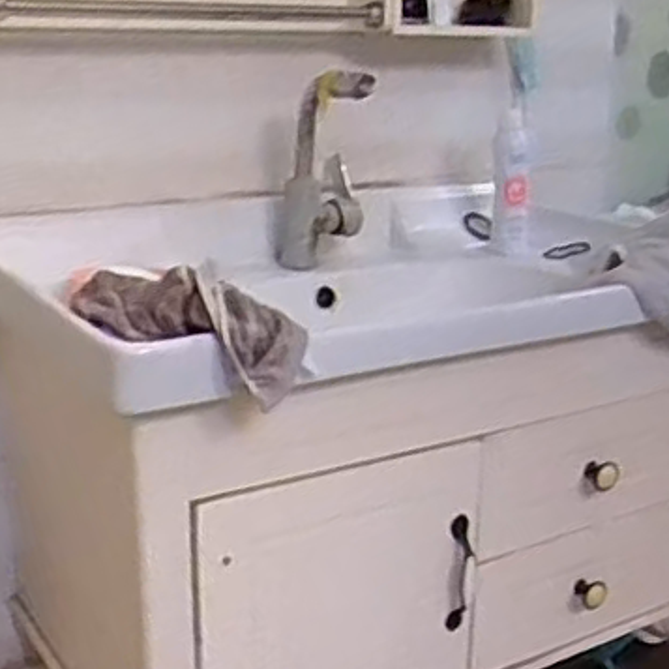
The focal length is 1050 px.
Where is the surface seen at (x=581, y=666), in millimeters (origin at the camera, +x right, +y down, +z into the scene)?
(403, 540, 1671)

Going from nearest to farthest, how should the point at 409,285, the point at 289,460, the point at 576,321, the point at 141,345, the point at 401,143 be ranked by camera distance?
the point at 141,345 < the point at 289,460 < the point at 576,321 < the point at 409,285 < the point at 401,143

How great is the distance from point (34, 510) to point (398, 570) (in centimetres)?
41.7

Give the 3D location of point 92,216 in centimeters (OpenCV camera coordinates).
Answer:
(-29.2, -14.1, 127.8)

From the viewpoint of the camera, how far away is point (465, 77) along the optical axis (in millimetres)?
1591

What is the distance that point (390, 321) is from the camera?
1285 mm

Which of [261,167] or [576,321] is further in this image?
[261,167]

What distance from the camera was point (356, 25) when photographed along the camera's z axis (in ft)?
4.369

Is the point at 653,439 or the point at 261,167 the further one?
the point at 261,167

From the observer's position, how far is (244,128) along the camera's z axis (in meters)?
1.340

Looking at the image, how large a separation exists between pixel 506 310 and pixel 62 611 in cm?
60.5

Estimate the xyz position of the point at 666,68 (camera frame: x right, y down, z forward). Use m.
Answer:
(0.538, -0.429, 1.728)

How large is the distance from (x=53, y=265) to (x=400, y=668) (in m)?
0.622

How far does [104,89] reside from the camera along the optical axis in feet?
4.094

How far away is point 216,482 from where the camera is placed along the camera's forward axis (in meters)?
0.927

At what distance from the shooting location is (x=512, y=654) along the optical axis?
132.7 cm

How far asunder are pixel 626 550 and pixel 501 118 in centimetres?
59.9

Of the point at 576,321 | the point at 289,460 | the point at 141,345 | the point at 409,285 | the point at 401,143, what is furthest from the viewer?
the point at 401,143

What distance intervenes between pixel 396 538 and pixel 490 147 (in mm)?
621

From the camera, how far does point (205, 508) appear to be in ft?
3.049

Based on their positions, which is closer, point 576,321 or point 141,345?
point 141,345

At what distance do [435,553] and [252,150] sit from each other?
22.33 inches

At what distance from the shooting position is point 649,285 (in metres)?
1.199
